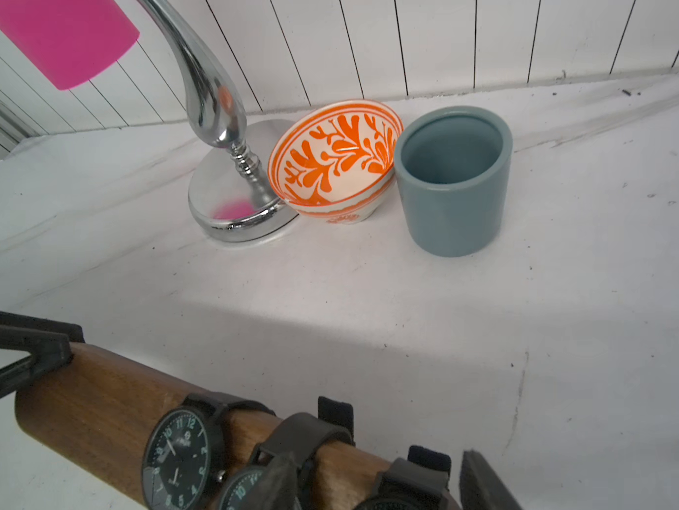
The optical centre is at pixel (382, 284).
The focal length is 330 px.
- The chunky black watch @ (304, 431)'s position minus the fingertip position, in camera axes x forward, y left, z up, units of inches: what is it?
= [1.7, 1.2, -0.2]
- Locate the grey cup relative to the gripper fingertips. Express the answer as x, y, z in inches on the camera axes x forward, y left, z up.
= [5.8, -2.3, 5.7]
